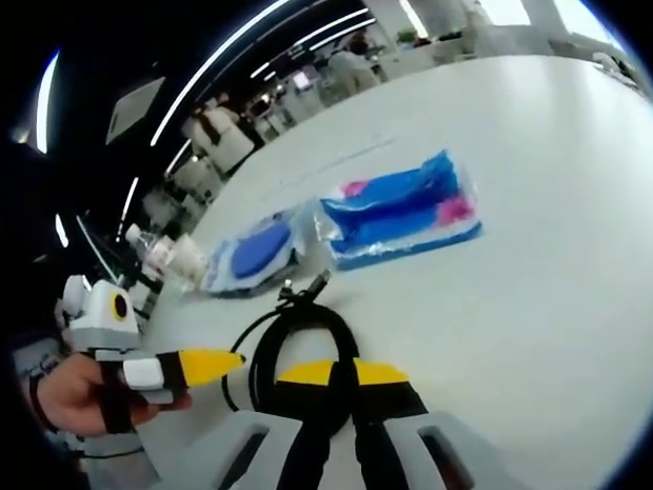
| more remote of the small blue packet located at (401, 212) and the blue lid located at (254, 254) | the blue lid |
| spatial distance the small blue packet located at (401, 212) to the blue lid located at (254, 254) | 18.3 centimetres |
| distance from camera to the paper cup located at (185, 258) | 29.5 centimetres |
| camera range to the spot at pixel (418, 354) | 11.0 centimetres |
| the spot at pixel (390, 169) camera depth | 24.7 centimetres |
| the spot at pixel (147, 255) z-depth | 30.7 centimetres |
